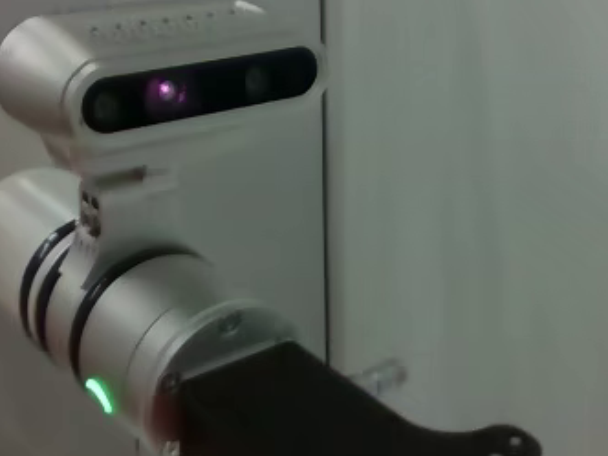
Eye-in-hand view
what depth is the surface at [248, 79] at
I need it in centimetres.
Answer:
34 centimetres
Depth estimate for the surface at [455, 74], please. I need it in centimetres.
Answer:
178 centimetres
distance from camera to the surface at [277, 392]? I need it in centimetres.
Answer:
32 centimetres
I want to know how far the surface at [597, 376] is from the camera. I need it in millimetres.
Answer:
1367 millimetres
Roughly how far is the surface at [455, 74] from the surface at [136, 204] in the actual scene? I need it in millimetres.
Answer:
1469 millimetres
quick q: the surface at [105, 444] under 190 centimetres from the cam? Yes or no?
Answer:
no
